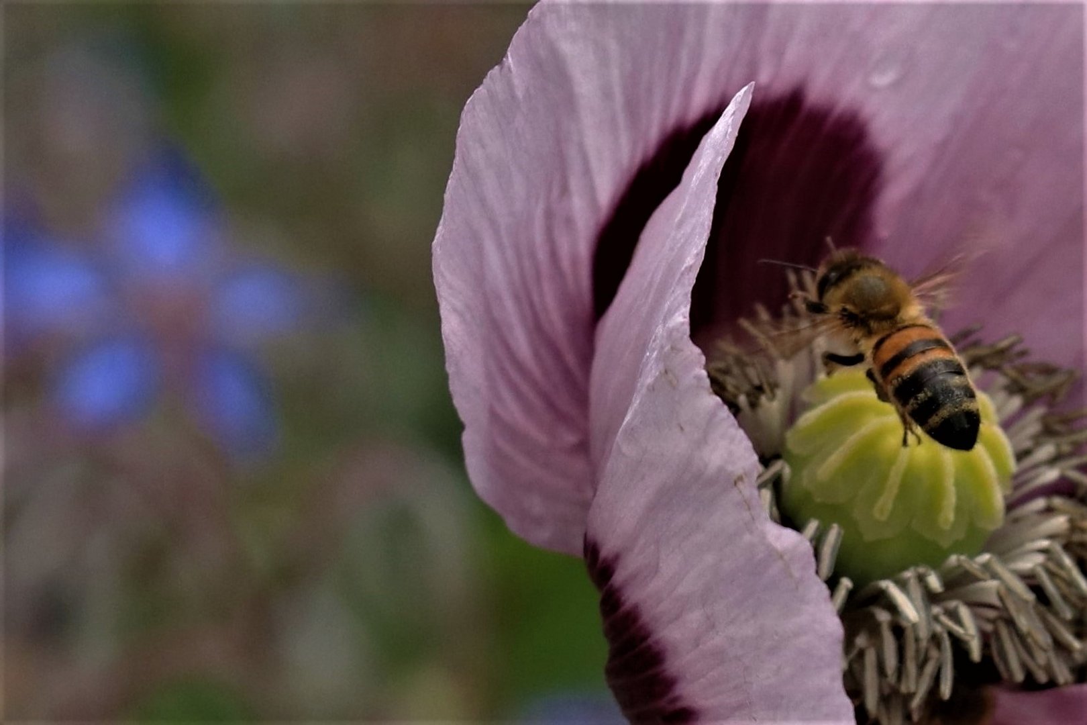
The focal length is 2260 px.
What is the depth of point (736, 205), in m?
0.13
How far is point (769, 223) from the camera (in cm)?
13.2
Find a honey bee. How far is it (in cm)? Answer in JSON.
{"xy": [896, 345], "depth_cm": 11.7}
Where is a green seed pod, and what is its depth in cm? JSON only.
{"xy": [890, 482], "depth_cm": 12.1}
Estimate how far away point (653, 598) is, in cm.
10.7
